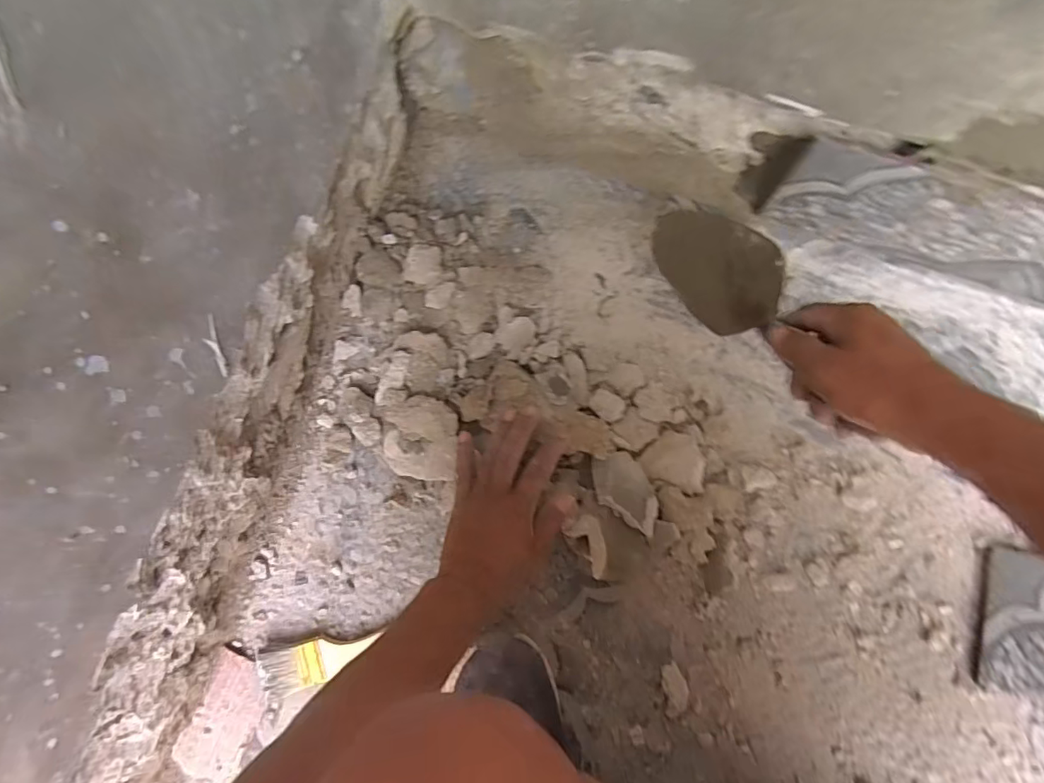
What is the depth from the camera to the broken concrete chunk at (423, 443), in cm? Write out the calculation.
Opposite edges: (418, 395), (418, 480)
True span across the line of sight ≈ 8.8 cm
Span in pixels = 480 - 395 = 85 px
Focal length ≈ 530 px
Distance from the camera = focal length · true span / span in pixels = 530 · 8.8 / 85 = 54.9 cm
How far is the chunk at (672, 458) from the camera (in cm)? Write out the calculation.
Opposite edges: (639, 461), (705, 461)
True span across the line of sight ≈ 6.9 cm
Span in pixels = 705 - 639 = 66 px
Distance from the camera = focal length · true span / span in pixels = 530 · 6.9 / 66 = 55.4 cm
